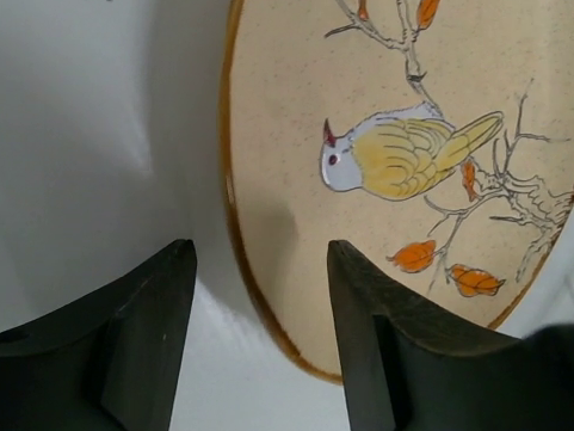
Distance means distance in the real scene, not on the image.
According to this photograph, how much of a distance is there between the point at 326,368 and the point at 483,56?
0.465 ft

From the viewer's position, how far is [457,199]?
8.10 inches

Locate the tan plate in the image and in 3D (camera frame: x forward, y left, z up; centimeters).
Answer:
(415, 47), at (17.3, -4.8, 6.3)

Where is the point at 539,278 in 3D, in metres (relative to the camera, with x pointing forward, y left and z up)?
(0.281, -0.150, -0.037)

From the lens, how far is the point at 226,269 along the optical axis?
0.521ft

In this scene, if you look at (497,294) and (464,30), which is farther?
(497,294)

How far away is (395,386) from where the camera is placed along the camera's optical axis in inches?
2.60

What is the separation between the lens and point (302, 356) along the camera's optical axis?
0.516ft

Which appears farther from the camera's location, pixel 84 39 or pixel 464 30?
pixel 464 30

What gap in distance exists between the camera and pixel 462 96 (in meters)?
0.193

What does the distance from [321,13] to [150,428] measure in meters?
0.126

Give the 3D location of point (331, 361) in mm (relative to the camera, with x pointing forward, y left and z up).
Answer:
(167, -15, -51)

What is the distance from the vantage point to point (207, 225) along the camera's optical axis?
5.95 inches

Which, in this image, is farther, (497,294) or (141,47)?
(497,294)

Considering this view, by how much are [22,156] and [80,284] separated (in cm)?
3.9

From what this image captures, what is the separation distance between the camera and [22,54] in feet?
0.368

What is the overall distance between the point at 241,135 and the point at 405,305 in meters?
0.073

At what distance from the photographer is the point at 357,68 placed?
0.160 m
